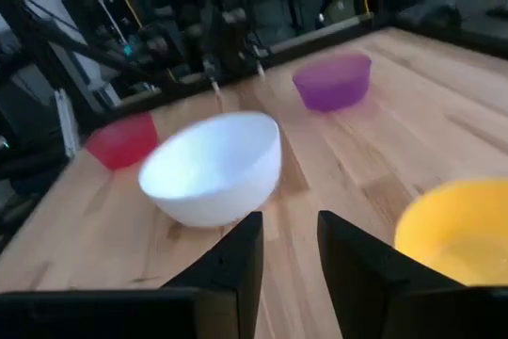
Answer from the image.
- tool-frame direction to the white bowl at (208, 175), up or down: down
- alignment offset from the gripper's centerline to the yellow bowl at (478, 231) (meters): 0.141 to the right; 0.060 down
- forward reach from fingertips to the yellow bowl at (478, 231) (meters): 0.092
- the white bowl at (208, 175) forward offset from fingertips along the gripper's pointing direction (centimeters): 26.4
